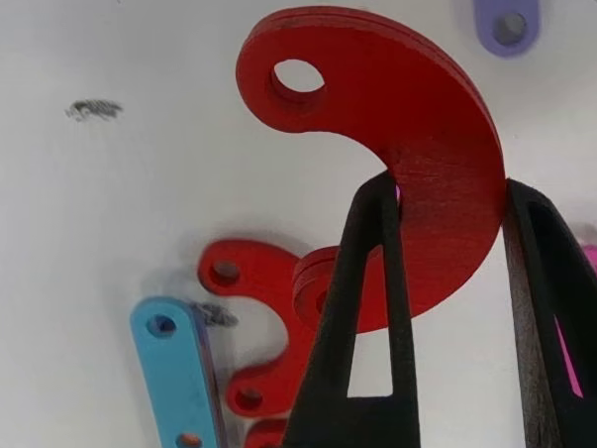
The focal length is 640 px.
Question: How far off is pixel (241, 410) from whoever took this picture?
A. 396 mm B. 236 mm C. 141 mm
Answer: B

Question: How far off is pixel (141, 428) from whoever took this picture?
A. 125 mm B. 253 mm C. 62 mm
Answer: B

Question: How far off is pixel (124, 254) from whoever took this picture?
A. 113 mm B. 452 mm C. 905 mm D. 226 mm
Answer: D

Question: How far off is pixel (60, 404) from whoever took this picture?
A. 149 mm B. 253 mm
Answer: B

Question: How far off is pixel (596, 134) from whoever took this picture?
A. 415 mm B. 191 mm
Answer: B

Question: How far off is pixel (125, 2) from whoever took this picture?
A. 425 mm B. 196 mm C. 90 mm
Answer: B

